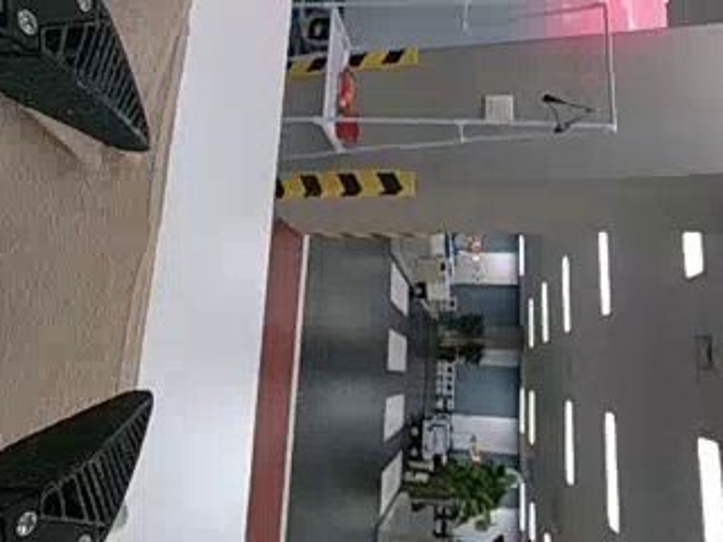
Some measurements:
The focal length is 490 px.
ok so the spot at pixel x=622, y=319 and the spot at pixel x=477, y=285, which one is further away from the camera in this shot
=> the spot at pixel x=477, y=285
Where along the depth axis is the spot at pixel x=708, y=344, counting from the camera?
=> 11.3 feet
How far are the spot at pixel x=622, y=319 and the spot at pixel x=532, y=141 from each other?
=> 13.5 feet
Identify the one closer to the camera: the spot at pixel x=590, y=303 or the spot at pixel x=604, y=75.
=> the spot at pixel x=604, y=75
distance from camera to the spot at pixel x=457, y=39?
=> 7.5 feet
